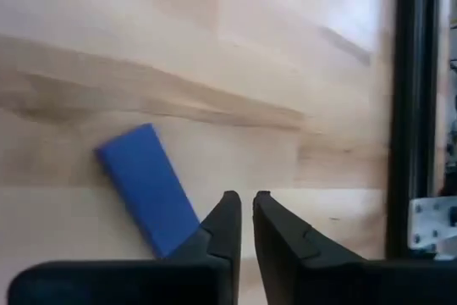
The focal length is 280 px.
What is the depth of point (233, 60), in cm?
16.5
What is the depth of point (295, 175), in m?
0.200
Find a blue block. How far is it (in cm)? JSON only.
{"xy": [134, 160], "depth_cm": 12.4}
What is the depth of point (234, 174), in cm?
16.6
